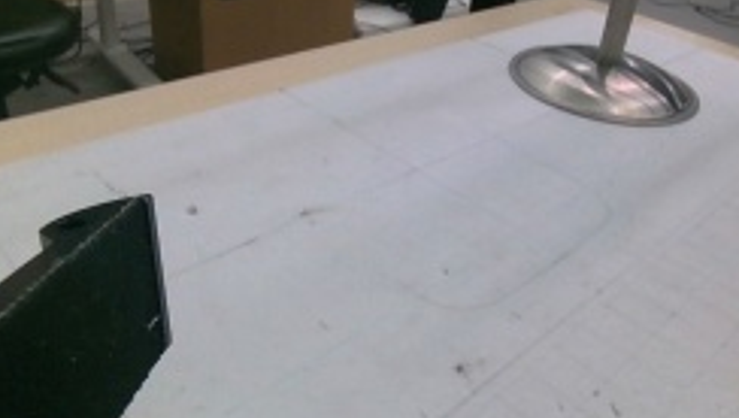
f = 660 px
From where the picture was taken, the spot at 558,343 is about twenty-seven centimetres away.
The vector from the spot at 558,343 to the spot at 628,180 has a length of sixteen centimetres.
From the camera's viewpoint, the closer of the spot at 377,71 and the spot at 346,310 is the spot at 346,310.
